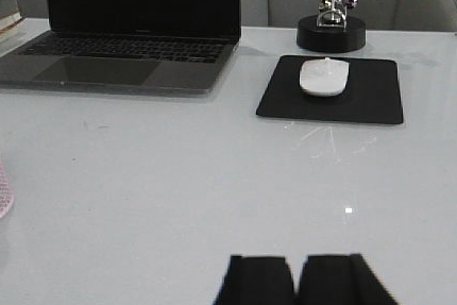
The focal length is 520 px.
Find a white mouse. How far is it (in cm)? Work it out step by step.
Pixel: (323, 75)
Edge pixels: (300, 77), (347, 77)
Span in pixels = 347 − 300 = 47 px
Real span ≈ 5.6 cm
Distance = focal length × real span / span in pixels = 520 × 5.6 / 47 = 62.0 cm
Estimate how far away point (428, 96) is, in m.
0.635
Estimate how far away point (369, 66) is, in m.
0.716
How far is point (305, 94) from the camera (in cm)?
63.3
